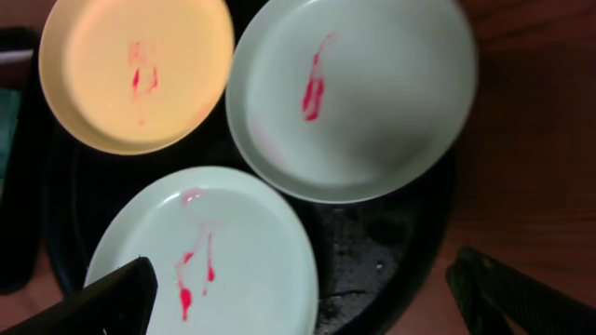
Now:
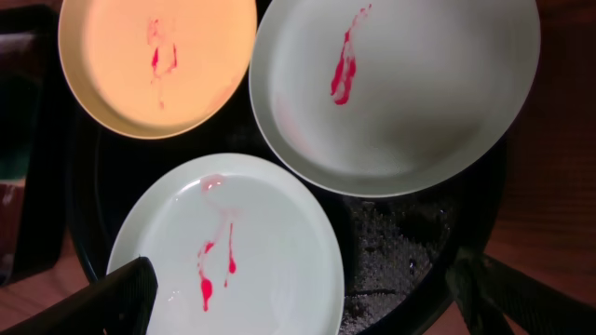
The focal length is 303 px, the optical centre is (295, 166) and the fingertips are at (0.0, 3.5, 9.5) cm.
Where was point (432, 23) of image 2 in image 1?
[390, 48]
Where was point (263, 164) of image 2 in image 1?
[240, 176]
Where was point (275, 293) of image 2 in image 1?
[252, 299]
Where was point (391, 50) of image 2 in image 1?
[355, 72]
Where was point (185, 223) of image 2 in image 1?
[165, 235]
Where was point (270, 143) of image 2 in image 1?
[247, 157]
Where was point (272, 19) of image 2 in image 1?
[247, 44]
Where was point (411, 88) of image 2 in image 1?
[373, 105]
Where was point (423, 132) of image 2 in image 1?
[385, 144]
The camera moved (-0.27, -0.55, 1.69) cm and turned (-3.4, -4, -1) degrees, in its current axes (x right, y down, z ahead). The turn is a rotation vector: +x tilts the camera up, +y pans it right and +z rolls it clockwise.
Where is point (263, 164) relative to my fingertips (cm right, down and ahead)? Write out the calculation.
Match in image 1: (240, 176)
Lens distortion: small
Without the rotation = (240, 176) rotated by (3.4, 4, 1) degrees = (262, 157)
Shift in y = 157 − 164 = -7 px, too small to triangulate
Depth by eye ≈ 22.4 cm
Right of the camera = (x − centre x) × depth ÷ focal length = (263 − 295) × 22.4 ÷ 303 = -2.4 cm
Down from the camera = (y − centre y) × depth ÷ focal length = (164 − 166) × 22.4 ÷ 303 = -0.1 cm
From the fingertips = (right, down, depth) − fingertips = (-2.4, -0.1, 22.4) − (0.0, 3.5, 9.5) = (-2.4, -3.6, 12.9) cm
Between the fingers? no
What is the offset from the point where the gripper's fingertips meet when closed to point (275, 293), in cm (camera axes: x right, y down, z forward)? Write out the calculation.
Match in image 1: (252, 299)
Lens distortion: small
Without the rotation = (252, 299) rotated by (3.4, 4, 1) degrees = (272, 277)
Shift in y = 277 − 293 = -16 px
Pixels from centre = 277 − 166 = 111 px
Depth = (focal length × move down − pixels from centre × move ahead) ÷ shift = (303 × (-0.55) − 111 × 1.69) ÷ (-16) = (-166.65 − 187.59) ÷ (-16) = -354.24 ÷ (-16) = 22.1 cm
Right of the camera = (x − centre x) × depth ÷ focal length = (275 − 295) × 22.1 ÷ 303 = -1.5 cm
Down from the camera = (y − centre y) × depth ÷ focal length = (293 − 166) × 22.1 ÷ 303 = 9.3 cm
From the fingertips = (right, down, depth) − fingertips = (-1.5, 9.3, 22.1) − (0.0, 3.5, 9.5) = (-1.5, 5.8, 12.6) cm
Between the fingers? no
